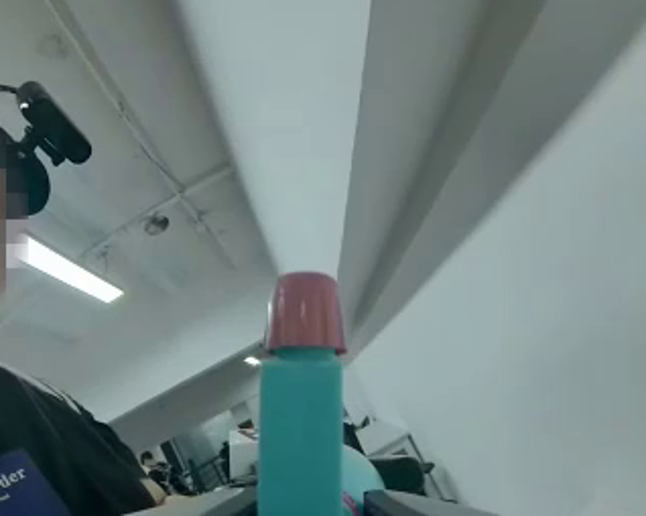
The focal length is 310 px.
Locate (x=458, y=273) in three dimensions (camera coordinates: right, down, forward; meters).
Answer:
(0.286, 0.023, 0.631)

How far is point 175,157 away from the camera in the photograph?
2.130 m

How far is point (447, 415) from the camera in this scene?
0.943m

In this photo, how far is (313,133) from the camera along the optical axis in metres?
0.562

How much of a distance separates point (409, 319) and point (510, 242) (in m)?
0.575

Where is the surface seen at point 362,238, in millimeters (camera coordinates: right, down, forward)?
(93, -47, 739)

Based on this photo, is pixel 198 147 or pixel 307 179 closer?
pixel 307 179

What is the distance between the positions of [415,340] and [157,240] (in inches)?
103.51

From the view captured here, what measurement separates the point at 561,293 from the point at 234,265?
3539mm

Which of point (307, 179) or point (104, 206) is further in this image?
point (104, 206)

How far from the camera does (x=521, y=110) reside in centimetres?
35.3

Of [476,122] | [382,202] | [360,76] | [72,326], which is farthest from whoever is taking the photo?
[72,326]

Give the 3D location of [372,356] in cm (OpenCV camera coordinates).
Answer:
(29.6, 56.3, 170.2)

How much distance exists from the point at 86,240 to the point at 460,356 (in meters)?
2.930

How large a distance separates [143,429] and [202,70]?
467.2 cm

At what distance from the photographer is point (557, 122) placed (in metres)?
0.311

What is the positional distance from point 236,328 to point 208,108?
7.752 ft

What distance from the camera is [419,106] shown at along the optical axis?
433 mm

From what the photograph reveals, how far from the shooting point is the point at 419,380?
1.112 m

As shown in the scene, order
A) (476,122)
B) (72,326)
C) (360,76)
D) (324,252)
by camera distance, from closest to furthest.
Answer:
1. (360,76)
2. (476,122)
3. (324,252)
4. (72,326)

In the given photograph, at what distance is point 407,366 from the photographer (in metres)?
1.184

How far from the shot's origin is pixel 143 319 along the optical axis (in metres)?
3.406

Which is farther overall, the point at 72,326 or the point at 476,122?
the point at 72,326
